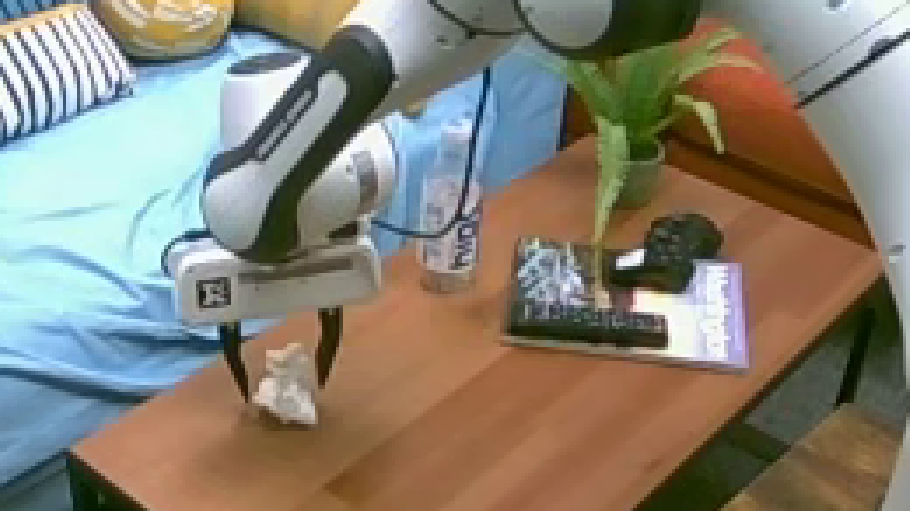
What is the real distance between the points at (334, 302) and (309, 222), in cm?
22.2
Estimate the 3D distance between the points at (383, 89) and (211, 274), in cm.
34.9
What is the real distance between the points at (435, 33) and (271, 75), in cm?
23.9
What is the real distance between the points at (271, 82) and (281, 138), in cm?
13.6
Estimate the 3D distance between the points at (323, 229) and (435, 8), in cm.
23.9
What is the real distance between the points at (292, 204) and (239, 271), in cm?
22.2
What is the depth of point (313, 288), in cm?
132.5
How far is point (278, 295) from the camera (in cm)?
132.1
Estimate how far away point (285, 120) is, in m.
1.064
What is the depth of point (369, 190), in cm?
117.4
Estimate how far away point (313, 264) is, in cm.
131.5
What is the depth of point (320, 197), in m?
1.130
